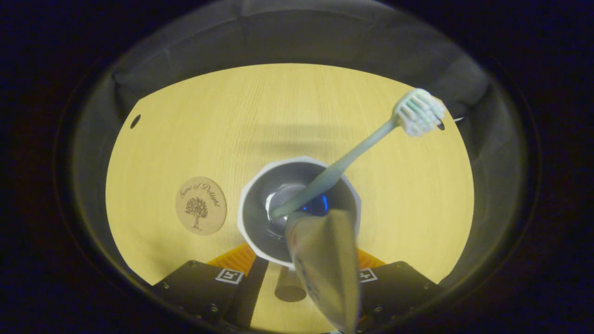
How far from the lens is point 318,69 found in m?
0.254

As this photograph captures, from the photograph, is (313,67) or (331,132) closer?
(331,132)

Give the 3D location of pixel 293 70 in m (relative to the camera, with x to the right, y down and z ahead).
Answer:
(-0.010, -0.247, 0.250)

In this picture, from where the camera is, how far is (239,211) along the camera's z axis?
0.083 m

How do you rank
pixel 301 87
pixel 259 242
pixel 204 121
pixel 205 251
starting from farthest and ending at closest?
pixel 301 87 → pixel 204 121 → pixel 205 251 → pixel 259 242

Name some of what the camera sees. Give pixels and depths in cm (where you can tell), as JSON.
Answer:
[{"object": "tabletop", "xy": [297, 106], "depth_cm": 21.8}, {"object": "round cork-coloured coaster", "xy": [201, 206], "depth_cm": 16.8}, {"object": "white cup", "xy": [246, 223], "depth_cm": 8.3}, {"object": "pale green toothbrush", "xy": [343, 162]}]

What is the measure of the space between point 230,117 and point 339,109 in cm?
17.9

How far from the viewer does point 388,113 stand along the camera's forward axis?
220mm

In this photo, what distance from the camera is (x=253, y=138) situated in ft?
0.655

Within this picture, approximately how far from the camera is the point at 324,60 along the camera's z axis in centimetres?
28.2

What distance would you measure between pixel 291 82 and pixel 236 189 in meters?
0.236

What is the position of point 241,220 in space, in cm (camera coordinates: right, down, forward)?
(-3.4, 3.3, 8.1)

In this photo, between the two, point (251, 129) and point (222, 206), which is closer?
point (222, 206)

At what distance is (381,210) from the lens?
17.5 cm

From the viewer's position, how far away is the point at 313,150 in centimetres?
19.7

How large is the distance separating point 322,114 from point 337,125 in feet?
0.104

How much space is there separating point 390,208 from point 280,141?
0.622 ft

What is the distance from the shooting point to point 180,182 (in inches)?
6.95
